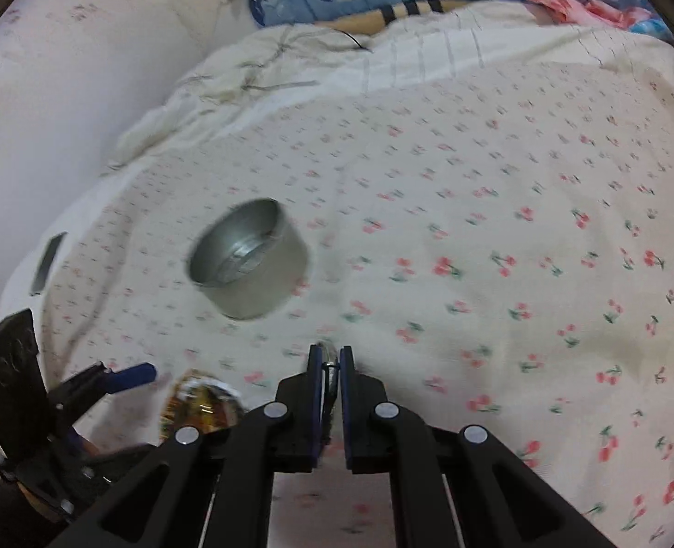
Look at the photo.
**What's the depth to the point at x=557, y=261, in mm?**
134

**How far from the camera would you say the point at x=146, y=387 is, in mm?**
220

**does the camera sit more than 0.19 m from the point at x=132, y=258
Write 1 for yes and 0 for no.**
1

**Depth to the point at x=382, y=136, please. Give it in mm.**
293

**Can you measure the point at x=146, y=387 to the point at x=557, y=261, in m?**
0.356

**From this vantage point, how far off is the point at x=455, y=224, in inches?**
7.2

